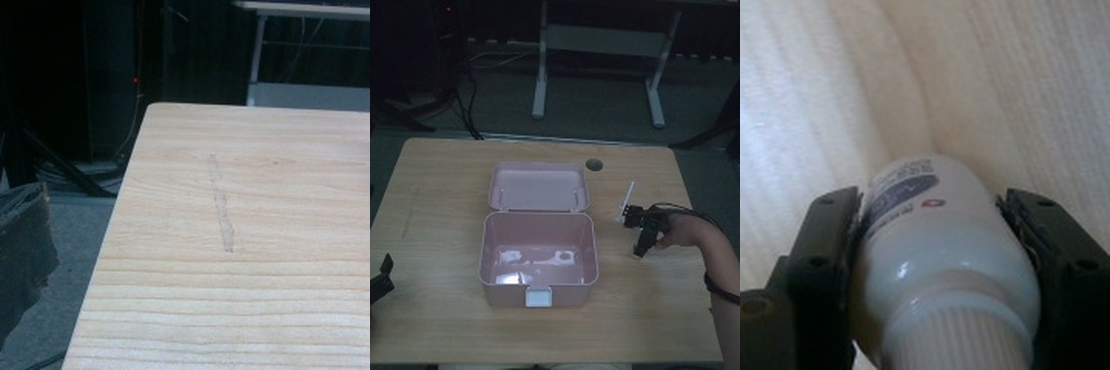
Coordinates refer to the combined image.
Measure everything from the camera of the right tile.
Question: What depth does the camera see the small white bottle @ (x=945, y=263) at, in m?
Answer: Its depth is about 0.074 m.

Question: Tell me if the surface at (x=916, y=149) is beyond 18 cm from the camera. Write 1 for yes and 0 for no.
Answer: 0

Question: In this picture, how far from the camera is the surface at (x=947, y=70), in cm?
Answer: Close to 12.4 cm.

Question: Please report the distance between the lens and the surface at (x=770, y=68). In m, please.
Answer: Depth: 0.121 m.

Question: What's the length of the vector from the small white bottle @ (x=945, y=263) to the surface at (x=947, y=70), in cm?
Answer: 6.4 cm or so.

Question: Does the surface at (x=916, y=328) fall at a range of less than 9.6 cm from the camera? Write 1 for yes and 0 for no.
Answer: 1

